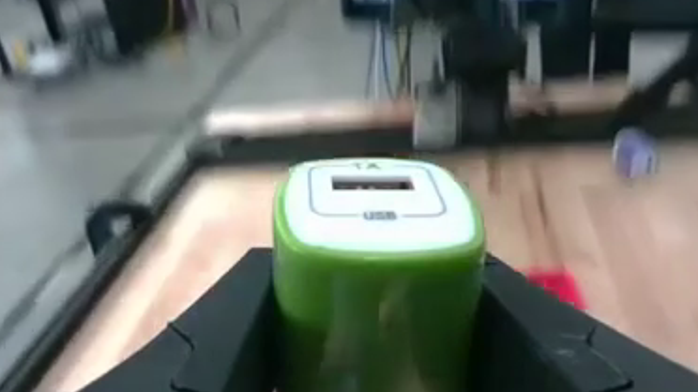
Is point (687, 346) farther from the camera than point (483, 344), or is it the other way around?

point (687, 346)

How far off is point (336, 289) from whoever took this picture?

roughly 8.2 centimetres

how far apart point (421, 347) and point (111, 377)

roughly 4.2 centimetres

